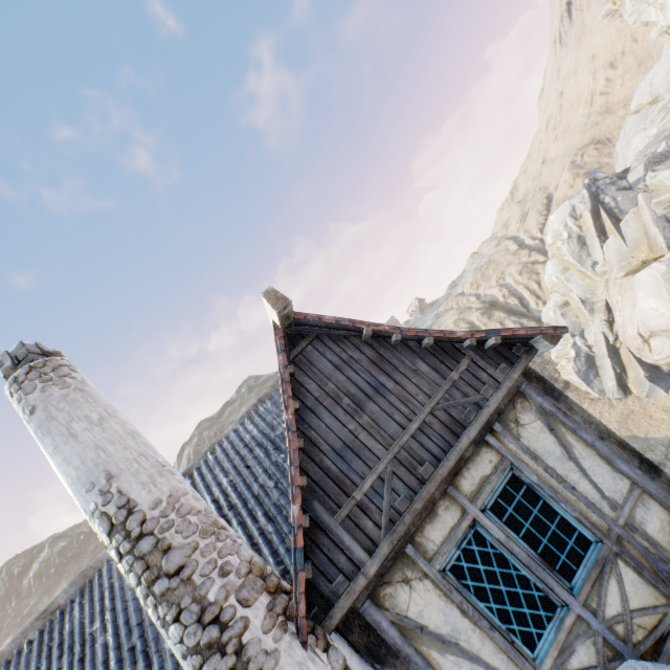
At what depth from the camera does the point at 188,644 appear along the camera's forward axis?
10.3 ft

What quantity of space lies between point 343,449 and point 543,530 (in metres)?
2.64

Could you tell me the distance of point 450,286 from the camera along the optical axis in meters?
69.9

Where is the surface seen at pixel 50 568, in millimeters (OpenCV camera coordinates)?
(-62784, 51684, 74000)

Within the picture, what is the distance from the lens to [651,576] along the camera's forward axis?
3961mm

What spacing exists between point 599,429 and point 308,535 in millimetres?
4122

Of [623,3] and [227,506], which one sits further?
[623,3]

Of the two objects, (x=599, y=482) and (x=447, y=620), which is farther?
(x=599, y=482)

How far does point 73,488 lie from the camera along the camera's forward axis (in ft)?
12.0

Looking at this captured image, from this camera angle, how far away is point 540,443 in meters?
4.48

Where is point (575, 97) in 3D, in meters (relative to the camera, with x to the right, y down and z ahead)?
(35.34, -34.88, 49.28)

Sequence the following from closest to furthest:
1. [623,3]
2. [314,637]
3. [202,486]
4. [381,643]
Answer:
[314,637], [381,643], [202,486], [623,3]

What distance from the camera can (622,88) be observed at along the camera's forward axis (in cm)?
3878

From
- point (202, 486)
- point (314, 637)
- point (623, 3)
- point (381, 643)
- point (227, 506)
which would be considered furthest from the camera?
point (623, 3)

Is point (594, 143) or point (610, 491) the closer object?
point (610, 491)

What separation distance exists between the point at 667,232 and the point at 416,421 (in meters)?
26.5

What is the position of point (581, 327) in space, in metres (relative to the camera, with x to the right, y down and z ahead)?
(19.72, -0.63, 26.80)

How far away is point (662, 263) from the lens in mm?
20672

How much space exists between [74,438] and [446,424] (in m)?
4.42

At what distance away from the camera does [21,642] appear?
554 cm

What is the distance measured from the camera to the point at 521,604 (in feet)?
12.6

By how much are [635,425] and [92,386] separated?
87.4 ft

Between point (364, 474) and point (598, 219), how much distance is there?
3043 cm
